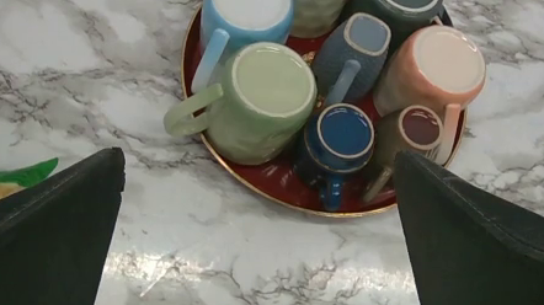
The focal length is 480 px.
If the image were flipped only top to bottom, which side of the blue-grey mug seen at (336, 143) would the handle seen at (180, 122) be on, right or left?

left

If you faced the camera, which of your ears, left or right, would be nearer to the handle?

right

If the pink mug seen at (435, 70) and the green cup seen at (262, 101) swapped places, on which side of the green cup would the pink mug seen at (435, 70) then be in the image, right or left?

left

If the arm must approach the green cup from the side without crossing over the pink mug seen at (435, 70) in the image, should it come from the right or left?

left

